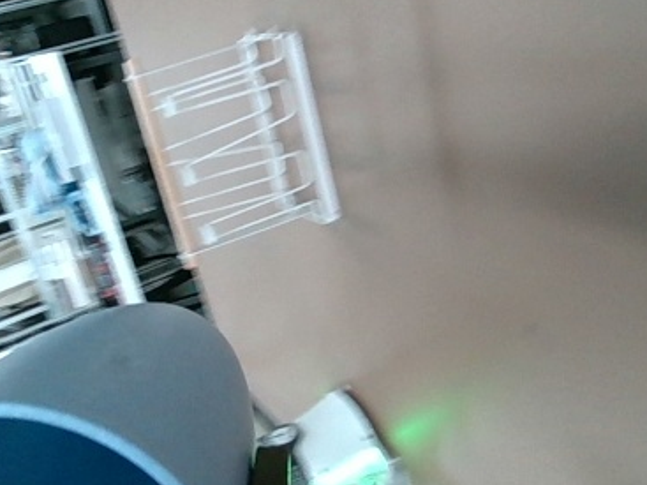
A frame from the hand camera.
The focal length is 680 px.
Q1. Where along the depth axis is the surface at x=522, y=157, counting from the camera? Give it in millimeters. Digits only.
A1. 536

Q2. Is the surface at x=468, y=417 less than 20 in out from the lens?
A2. No

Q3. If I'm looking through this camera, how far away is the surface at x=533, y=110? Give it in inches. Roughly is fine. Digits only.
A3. 20

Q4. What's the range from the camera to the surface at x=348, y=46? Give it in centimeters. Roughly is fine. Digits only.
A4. 69

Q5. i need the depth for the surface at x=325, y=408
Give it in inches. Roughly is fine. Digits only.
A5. 42

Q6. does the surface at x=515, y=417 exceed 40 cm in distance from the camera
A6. Yes

